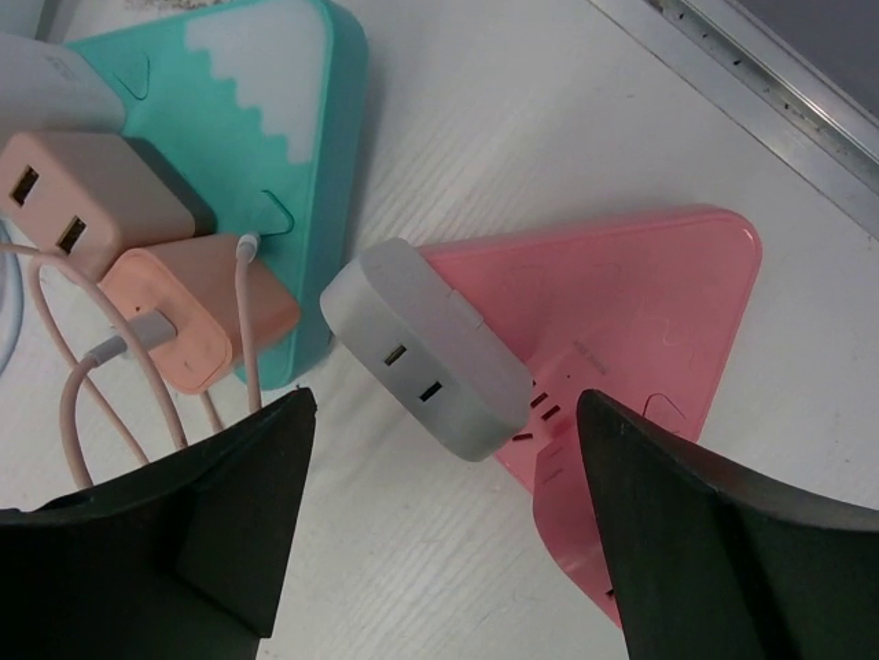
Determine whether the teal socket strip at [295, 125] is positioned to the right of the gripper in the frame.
no
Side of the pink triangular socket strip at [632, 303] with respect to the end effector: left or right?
right
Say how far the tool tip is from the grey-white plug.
~0.023 meters
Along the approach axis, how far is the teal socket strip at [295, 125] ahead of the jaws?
~0.077 meters
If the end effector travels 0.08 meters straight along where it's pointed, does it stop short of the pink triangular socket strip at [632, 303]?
no
